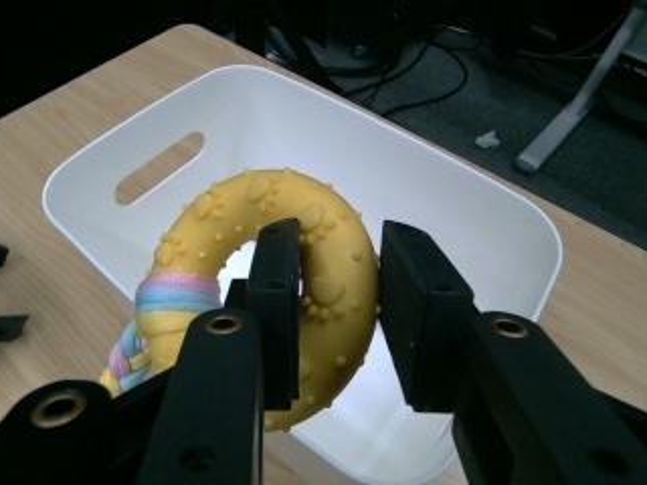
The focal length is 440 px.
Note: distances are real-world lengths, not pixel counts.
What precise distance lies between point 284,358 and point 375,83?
1.59 meters

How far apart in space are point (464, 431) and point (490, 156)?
142.3 cm

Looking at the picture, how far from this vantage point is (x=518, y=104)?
60.17 inches

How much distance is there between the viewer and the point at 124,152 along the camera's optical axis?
0.28 meters

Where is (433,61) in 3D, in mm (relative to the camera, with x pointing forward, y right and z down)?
(1634, 405, -668)

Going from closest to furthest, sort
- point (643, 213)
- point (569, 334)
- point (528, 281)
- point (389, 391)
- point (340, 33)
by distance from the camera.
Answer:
point (528, 281) → point (389, 391) → point (569, 334) → point (643, 213) → point (340, 33)

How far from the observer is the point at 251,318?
0.237 ft

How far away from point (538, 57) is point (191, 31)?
1.51m

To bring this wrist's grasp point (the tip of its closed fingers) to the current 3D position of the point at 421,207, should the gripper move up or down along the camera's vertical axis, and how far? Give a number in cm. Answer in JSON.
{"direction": "up", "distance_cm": 3.1}

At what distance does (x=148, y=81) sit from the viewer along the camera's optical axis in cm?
52.8

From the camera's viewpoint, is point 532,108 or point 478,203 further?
point 532,108

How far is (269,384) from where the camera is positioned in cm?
7.8

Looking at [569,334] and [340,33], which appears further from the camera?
[340,33]

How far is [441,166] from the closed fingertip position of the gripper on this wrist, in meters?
0.18

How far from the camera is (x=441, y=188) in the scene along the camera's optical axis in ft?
0.93

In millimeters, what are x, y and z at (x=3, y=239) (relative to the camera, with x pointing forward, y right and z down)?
(390, -296, -3)

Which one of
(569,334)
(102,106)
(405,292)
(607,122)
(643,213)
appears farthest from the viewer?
(607,122)

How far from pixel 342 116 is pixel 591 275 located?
0.27 metres

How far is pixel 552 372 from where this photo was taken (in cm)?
6.2

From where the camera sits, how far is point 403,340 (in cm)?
8.5

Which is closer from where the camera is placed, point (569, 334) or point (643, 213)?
point (569, 334)

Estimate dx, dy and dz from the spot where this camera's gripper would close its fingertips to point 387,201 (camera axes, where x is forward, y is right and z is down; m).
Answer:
(0.207, 0.042, -0.036)

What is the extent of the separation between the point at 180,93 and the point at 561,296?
0.35 metres

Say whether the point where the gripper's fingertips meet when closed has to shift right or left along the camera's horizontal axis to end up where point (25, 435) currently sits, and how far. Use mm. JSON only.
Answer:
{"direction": "left", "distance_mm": 40}

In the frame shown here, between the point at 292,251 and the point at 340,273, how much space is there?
1.4cm

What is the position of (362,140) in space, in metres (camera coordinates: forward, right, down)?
(0.298, 0.026, -0.069)

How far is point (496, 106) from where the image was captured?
1.51m
